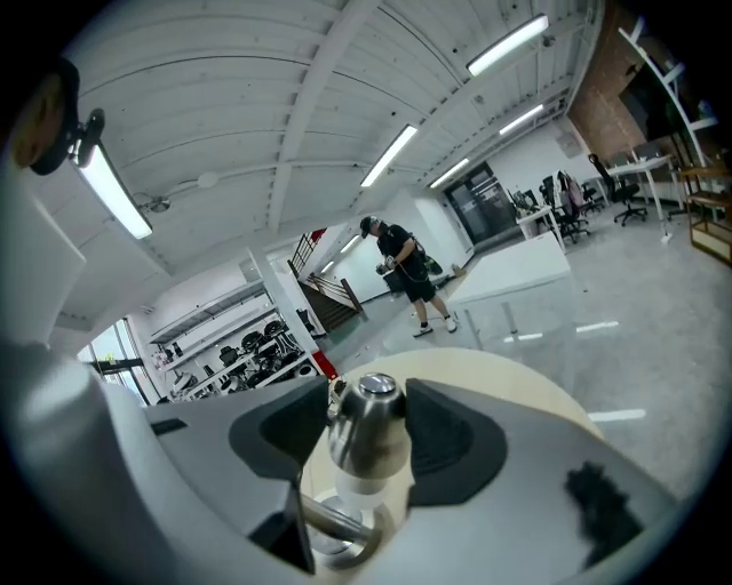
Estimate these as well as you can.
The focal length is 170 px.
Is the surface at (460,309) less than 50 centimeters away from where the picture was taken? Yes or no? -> no
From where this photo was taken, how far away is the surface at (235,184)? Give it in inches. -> Maybe 61.8 inches.
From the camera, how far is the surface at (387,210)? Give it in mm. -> Close to 4753 millimeters.
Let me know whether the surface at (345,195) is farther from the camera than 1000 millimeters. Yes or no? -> yes
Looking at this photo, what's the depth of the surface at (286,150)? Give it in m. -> 1.471 meters.
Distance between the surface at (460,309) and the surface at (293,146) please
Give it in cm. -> It's about 218.4 centimeters.
